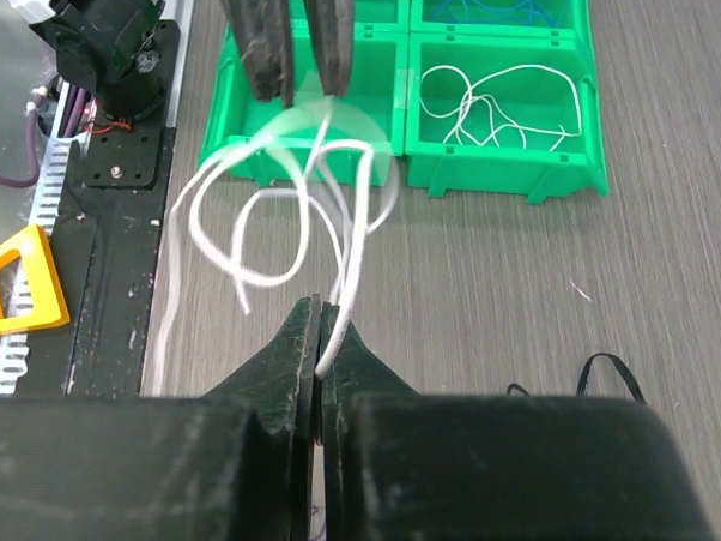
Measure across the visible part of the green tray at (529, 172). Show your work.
Physical size ≈ 12.9 cm
Edges: (505, 191), (512, 39)
Size in pixels = √((512 − 505)² + (191 − 39)²) = 152 px
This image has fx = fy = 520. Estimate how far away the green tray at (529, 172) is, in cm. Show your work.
Distance = focal length × physical size / size in pixels = 520 × 12.9 / 152 = 44.1 cm
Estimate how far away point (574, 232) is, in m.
0.464
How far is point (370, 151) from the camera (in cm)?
42.8
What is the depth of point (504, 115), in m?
0.501
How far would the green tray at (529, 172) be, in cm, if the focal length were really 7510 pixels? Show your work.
Distance = focal length × physical size / size in pixels = 7510 × 12.9 / 152 = 637.4 cm
